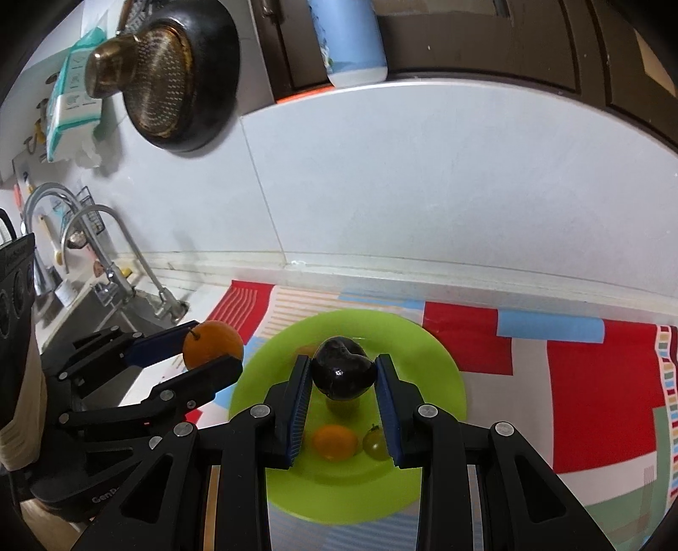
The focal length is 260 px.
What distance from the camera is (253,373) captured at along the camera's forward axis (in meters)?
0.252

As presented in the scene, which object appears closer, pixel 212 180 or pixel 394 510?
pixel 394 510

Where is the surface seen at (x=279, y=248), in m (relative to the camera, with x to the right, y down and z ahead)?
(-0.085, -0.058, 0.339)

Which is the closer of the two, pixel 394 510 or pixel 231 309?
pixel 394 510

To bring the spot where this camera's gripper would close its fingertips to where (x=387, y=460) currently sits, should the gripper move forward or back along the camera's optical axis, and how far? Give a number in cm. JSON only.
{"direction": "forward", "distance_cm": 4.6}

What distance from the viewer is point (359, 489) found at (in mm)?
160

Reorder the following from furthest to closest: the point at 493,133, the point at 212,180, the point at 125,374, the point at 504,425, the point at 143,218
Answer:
the point at 143,218, the point at 125,374, the point at 212,180, the point at 493,133, the point at 504,425

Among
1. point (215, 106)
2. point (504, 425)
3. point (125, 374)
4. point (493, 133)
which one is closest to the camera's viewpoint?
point (504, 425)

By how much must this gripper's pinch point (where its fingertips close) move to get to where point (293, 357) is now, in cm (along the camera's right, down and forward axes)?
(-5.3, 3.3, 13.7)

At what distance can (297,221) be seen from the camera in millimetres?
298

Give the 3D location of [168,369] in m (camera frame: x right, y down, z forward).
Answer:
(-0.227, 0.102, 0.275)

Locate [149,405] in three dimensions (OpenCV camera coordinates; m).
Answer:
(-0.084, 0.049, 0.082)

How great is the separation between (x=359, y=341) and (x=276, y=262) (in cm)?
16.4

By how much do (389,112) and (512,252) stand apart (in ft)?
0.593

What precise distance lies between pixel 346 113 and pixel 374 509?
1.058 feet

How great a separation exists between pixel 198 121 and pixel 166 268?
1.235ft

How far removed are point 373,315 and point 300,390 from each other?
19.7 centimetres

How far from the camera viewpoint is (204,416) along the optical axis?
0.236m

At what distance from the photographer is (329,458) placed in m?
0.175

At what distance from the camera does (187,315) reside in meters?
0.381

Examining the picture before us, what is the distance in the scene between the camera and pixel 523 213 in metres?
0.195

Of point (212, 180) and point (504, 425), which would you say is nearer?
point (504, 425)

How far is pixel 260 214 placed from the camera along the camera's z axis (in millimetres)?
308

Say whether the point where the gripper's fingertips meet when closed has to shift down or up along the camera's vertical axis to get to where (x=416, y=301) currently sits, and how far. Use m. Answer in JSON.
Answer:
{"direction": "up", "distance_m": 0.025}

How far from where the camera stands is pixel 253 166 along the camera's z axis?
262 millimetres

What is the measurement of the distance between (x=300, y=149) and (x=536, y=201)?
9.22 inches

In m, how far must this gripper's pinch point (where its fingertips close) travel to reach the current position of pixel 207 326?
0.083
